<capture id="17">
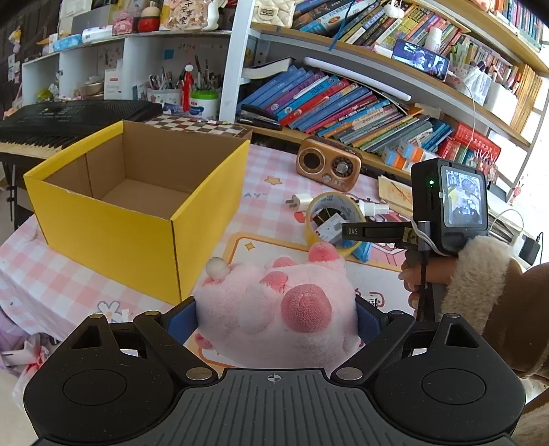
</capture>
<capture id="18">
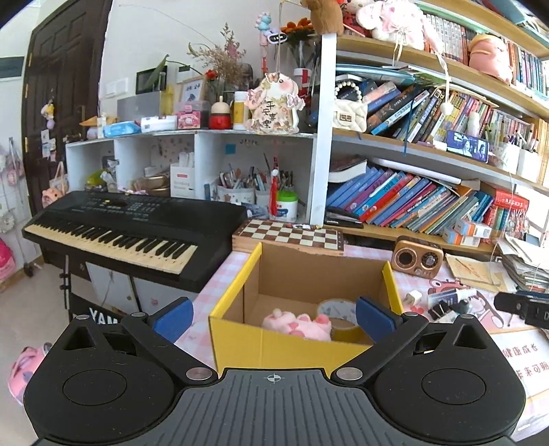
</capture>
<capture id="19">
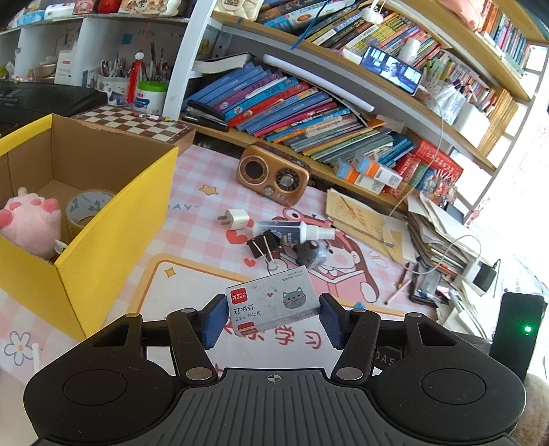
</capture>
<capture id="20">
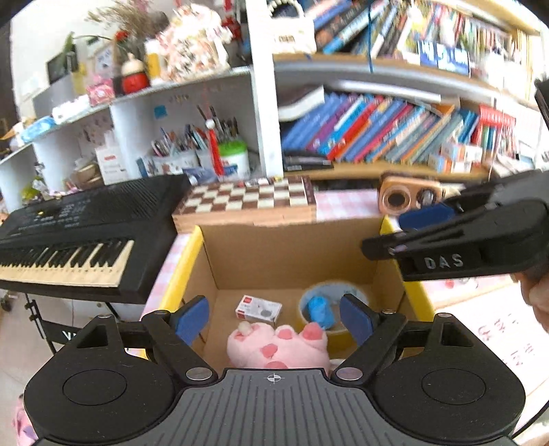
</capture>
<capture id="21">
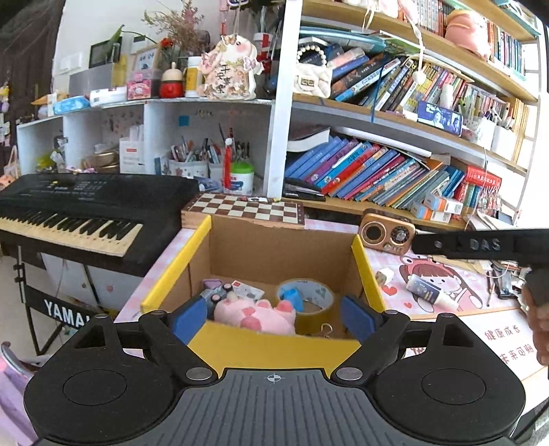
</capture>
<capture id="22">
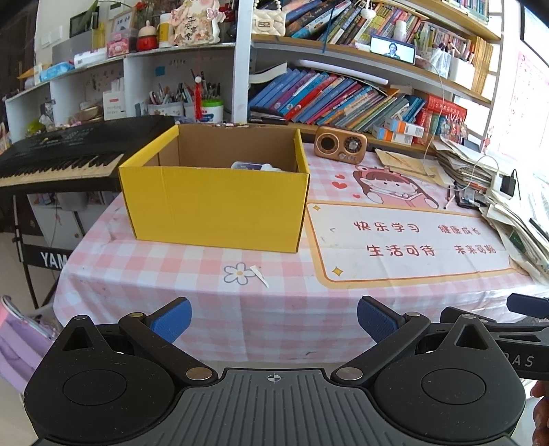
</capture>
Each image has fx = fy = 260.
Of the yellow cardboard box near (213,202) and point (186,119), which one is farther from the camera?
Point (186,119).

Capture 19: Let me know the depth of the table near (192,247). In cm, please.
33.0 cm.

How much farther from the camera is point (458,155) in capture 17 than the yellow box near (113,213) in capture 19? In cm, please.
49.0 cm.

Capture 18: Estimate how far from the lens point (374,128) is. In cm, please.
66.2 cm.

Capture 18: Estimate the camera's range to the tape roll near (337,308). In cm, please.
43.5 cm.

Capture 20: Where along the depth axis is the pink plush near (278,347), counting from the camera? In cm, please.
21.7 cm.

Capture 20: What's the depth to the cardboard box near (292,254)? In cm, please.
32.3 cm.

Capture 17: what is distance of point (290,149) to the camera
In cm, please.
68.2 cm.

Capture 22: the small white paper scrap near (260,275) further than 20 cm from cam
Yep.

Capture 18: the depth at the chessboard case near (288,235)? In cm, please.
66.9 cm.

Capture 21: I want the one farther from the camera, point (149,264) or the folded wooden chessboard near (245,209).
The folded wooden chessboard near (245,209).

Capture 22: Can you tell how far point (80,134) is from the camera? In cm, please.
61.8 cm.

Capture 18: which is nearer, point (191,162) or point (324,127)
Point (324,127).

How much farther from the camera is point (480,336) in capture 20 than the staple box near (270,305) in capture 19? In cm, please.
11.0 cm.

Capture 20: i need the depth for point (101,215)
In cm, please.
51.1 cm.

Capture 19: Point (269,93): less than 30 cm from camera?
Nope.

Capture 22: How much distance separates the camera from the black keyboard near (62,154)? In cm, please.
55.4 cm.

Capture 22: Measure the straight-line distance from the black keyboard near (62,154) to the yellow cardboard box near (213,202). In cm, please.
67.1 cm.

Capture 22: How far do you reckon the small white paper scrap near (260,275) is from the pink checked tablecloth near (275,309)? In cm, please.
4.5 cm.

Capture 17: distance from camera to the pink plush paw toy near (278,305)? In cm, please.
10.5 cm.

